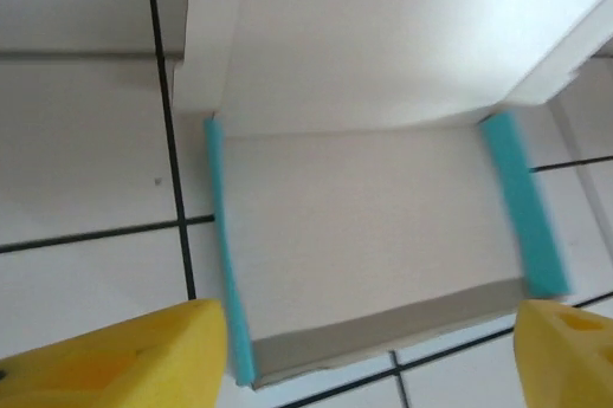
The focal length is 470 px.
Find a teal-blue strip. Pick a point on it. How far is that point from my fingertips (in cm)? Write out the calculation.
Where the fingertips would meet: at (368, 321), depth ≈ 9.4 cm
Teal-blue strip: at (240, 344), depth ≈ 21.7 cm
Ahead = object depth - fingertip depth = 21.7 - 9.4 = 12.3 cm
Right of the fingertips ≈ -5.8 cm
Down from the fingertips ≈ 5.6 cm
Total distance = √(ahead² + right² + down²) = √(12.3² + (-5.8)² + 5.6²) = 14.7 cm
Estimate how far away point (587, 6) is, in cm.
24.7
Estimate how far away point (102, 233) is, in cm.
22.6
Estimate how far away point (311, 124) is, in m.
0.281
